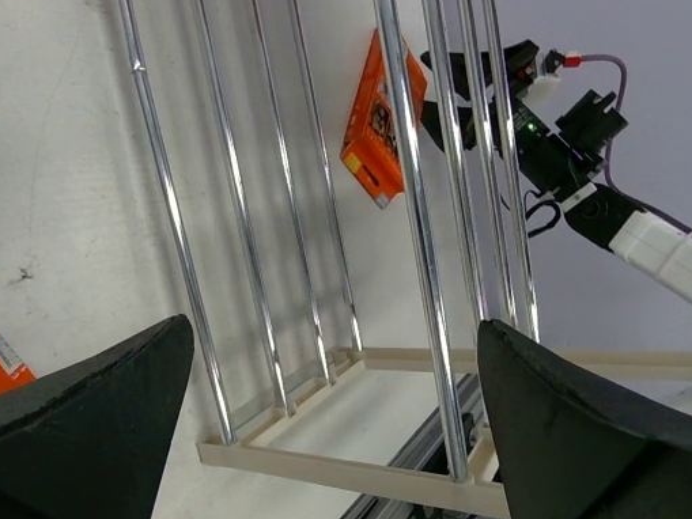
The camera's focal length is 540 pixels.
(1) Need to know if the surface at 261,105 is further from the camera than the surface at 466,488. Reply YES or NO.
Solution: YES
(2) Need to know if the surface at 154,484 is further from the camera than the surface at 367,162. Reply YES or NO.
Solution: NO
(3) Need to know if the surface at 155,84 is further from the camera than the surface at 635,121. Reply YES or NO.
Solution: NO
